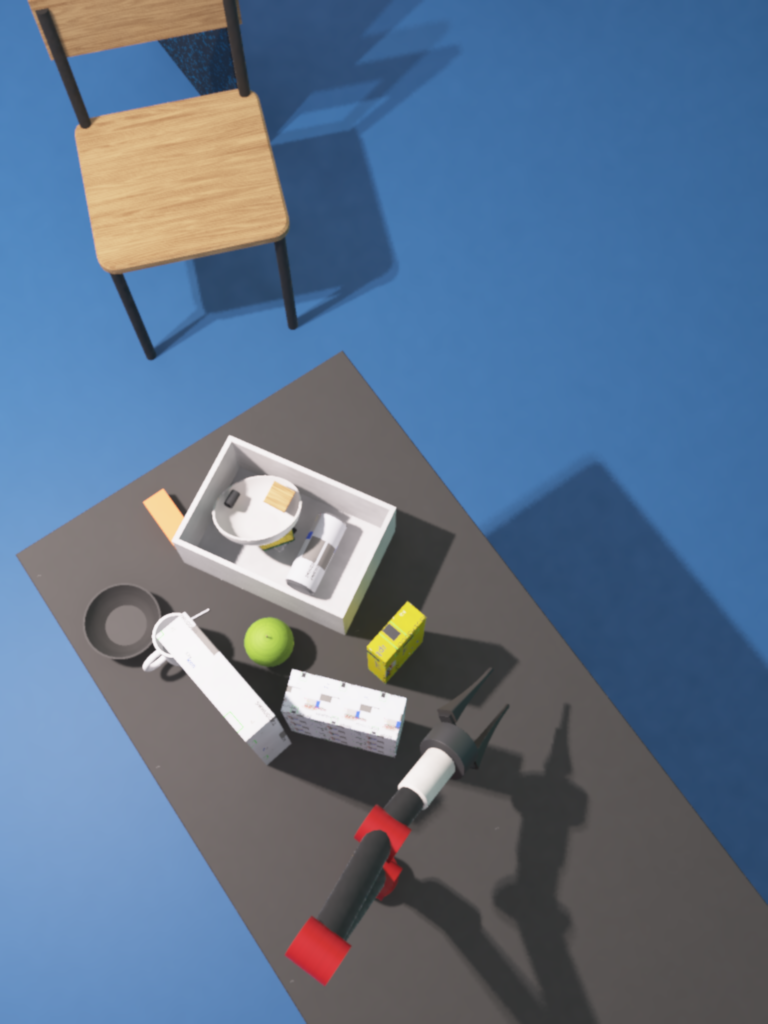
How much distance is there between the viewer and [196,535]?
6.115 feet

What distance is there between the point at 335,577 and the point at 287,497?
0.170 m

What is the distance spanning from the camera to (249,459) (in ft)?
6.164

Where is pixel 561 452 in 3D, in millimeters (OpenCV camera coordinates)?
(452, -152, 2850)

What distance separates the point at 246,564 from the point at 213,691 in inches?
15.35

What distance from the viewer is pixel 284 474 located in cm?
186.9

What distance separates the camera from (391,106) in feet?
10.481

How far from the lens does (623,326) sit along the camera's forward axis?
2967 mm

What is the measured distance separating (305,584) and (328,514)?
125 mm

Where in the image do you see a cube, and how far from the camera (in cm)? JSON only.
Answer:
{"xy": [279, 496], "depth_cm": 180.3}

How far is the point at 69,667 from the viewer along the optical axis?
2668 millimetres

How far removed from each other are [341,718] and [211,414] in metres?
1.448

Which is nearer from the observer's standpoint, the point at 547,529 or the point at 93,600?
the point at 93,600

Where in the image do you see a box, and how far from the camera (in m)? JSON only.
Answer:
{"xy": [344, 713], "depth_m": 1.600}

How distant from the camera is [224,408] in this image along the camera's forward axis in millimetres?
2888

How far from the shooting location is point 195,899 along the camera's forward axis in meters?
2.499

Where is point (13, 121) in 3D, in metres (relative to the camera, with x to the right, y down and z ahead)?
(-1.052, -1.109, 3.176)

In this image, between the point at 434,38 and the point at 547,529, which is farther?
the point at 434,38

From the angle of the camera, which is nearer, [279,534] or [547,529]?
[279,534]
